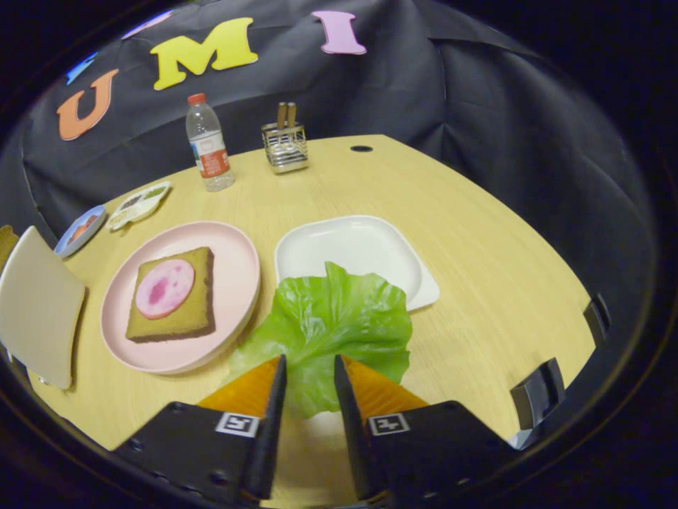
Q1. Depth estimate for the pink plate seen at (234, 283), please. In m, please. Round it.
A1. 0.21 m.

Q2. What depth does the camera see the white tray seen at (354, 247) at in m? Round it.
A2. 0.25 m.

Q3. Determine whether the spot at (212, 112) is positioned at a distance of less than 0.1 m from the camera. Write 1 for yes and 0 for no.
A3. 0

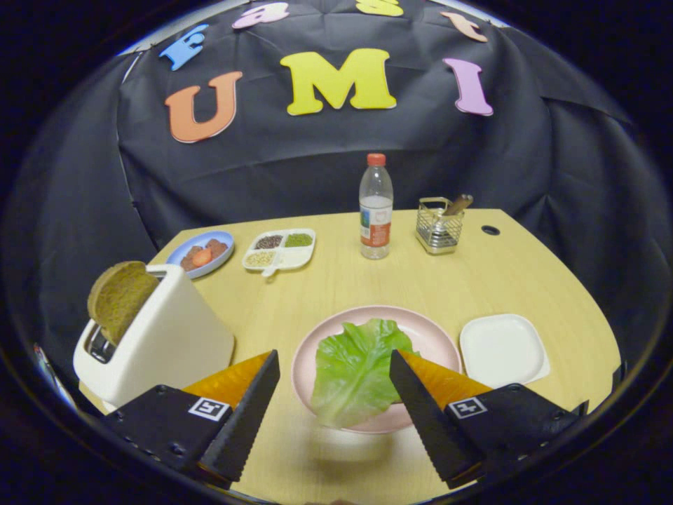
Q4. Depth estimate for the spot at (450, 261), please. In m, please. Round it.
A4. 0.44 m.

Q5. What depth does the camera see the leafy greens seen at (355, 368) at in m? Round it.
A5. 0.23 m.

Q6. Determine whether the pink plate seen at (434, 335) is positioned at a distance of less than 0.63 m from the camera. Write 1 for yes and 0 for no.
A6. 1

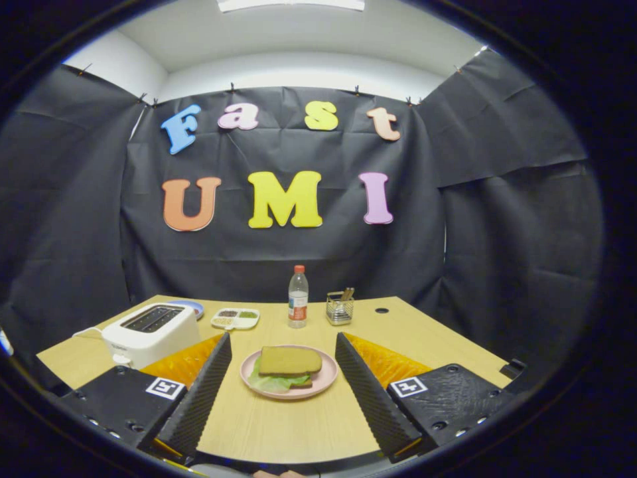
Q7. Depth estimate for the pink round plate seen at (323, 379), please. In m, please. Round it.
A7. 0.35 m.

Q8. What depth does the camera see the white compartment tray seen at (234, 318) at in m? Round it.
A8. 0.62 m.

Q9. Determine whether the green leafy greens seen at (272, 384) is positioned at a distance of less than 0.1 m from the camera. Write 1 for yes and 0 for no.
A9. 0

